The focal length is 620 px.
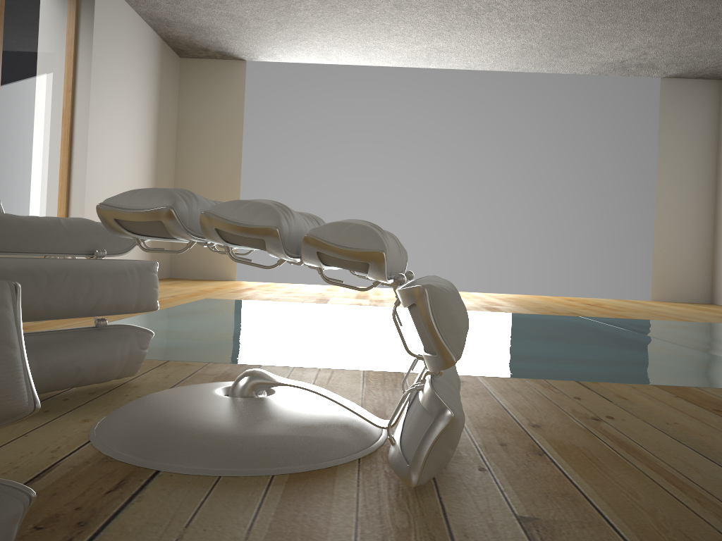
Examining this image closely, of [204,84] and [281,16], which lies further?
[204,84]

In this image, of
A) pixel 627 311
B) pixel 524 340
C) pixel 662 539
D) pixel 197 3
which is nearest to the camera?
pixel 662 539

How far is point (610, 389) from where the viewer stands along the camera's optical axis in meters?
1.73

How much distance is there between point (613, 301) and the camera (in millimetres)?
6429

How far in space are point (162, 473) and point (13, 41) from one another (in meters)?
4.05

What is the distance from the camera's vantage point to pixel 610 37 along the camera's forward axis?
5.73 meters

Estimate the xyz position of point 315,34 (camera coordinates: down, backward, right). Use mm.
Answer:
(-2090, -6015, -438)

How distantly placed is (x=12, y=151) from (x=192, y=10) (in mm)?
2217

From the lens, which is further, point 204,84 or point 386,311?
point 204,84

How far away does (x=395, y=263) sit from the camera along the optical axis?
111cm

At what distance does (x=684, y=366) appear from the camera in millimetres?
2209

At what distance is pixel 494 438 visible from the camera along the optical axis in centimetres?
119

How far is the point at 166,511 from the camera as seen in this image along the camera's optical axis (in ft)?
2.61

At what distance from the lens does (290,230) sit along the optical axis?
3.21ft

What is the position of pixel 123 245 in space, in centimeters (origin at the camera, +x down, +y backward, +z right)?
(-2, -153, -58)

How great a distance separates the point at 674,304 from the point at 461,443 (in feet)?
19.5

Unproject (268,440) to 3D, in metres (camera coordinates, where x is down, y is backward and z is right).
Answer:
(0.30, -1.00, -0.15)

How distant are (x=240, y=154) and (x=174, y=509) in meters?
6.37

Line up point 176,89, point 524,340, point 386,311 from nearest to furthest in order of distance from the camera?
1. point 524,340
2. point 386,311
3. point 176,89

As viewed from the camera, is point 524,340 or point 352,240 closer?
point 352,240

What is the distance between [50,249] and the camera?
4.42 feet

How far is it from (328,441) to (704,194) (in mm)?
6987

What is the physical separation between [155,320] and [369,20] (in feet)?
12.4
